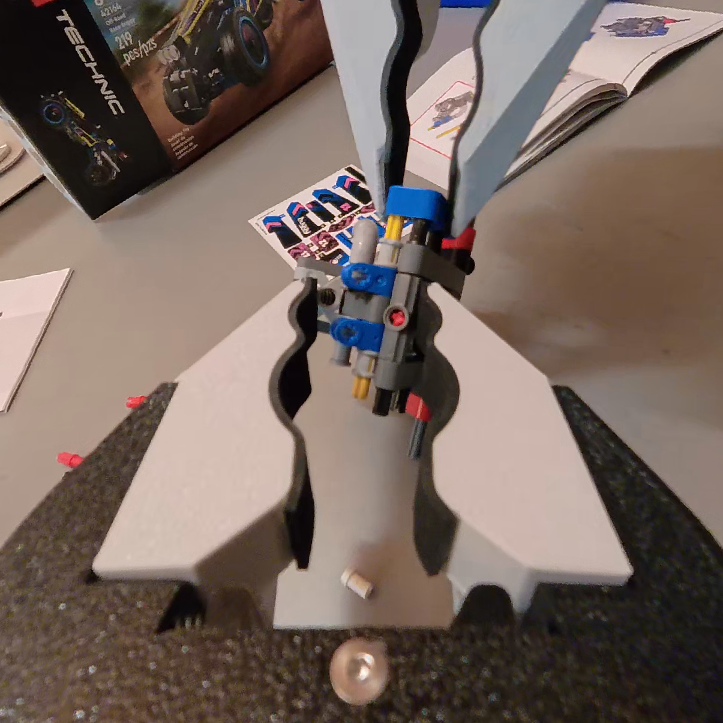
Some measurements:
1. I need the actual distance from the spot at pixel (x=150, y=335) to the spot at pixel (x=261, y=407), not the on-screen one. (Unit: centimeters) Roughly is fine. Leave out the unit.
19
2. Which of the spot at pixel (x=33, y=572) and the spot at pixel (x=495, y=349) is the camera farther from?
spot at pixel (x=495, y=349)
3. hey which is further back, the spot at pixel (x=150, y=335) or the spot at pixel (x=261, y=407)
spot at pixel (x=150, y=335)
4. Find the depth of the spot at pixel (x=512, y=618). (Unit: centimeters) Roughly is fine. Leave out the unit.
6
5. Can you tell how far the spot at pixel (x=600, y=24) is from the camera in centimeters? Roughly is fine. Leave out the unit.
35
6. How far off is the spot at pixel (x=5, y=265) from whoever took this picture in centimeters? Roughly is fine. Leave out the unit.
32
